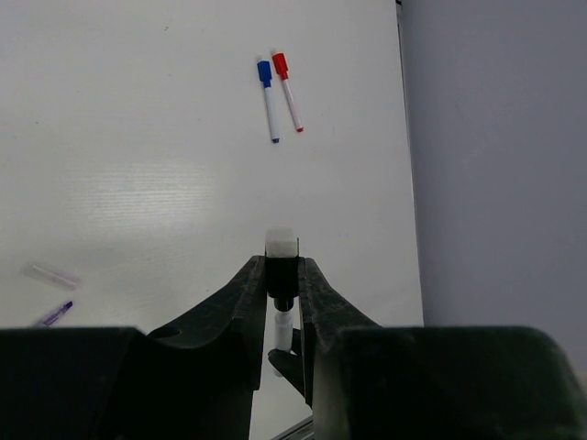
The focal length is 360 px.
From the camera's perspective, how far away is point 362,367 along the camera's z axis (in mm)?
32

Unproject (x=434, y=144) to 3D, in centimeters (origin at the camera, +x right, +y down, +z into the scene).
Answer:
(27.2, -15.9, 70.4)

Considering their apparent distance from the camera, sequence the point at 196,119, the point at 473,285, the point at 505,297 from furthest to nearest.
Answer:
the point at 473,285 > the point at 505,297 > the point at 196,119

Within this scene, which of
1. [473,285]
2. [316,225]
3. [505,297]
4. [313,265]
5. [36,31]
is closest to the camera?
[313,265]

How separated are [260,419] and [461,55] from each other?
2.256 ft

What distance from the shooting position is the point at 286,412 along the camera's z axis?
47.9 centimetres

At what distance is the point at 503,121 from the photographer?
0.608 metres

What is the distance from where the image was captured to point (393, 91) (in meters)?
0.657

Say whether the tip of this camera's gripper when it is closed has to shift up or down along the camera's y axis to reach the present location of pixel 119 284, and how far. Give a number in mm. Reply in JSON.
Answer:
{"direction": "down", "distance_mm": 42}

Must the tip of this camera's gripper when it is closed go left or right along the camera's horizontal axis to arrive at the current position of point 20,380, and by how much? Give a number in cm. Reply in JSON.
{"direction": "left", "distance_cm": 1.8}

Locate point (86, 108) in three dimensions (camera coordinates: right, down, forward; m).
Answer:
(-0.198, -0.110, 0.336)

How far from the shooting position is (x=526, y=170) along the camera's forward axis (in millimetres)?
588

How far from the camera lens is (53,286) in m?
0.316

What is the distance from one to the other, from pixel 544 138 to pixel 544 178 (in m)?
0.063

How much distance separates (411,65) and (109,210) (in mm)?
629

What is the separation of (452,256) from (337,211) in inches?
11.30

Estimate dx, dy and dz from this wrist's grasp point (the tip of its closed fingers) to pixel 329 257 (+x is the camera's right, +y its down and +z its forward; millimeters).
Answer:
(56, 32, 389)

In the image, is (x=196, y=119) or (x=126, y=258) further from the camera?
(x=196, y=119)

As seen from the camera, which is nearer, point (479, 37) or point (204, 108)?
point (204, 108)

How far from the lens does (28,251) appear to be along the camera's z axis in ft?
1.000

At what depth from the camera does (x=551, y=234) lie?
0.569 meters

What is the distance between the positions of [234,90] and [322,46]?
186 millimetres

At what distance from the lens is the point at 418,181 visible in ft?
2.356

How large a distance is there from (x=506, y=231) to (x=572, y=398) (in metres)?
0.679

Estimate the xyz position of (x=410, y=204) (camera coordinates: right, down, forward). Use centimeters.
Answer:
(21.7, -3.9, 68.2)

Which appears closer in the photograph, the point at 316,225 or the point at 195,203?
the point at 195,203

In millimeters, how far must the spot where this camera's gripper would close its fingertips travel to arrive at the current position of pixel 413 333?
117
